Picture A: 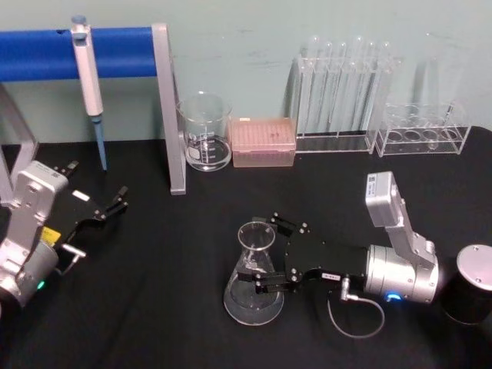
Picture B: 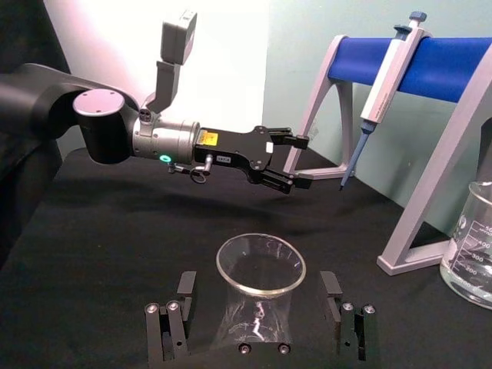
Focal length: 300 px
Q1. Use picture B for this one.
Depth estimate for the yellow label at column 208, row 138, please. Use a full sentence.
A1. The distance between the camera and the yellow label at column 208, row 138 comes out to 38.0 centimetres.

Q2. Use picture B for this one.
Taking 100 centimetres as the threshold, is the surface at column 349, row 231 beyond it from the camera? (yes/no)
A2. No

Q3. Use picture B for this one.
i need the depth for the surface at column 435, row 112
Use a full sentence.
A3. The surface at column 435, row 112 sits 46.5 centimetres from the camera.

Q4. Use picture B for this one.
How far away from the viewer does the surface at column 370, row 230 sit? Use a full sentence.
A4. From where the picture was taken, the surface at column 370, row 230 is about 45.7 centimetres away.

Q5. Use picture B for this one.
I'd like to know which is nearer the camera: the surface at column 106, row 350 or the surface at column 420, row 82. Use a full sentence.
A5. In the comparison between the surface at column 106, row 350 and the surface at column 420, row 82, the closer to the camera is the surface at column 106, row 350.

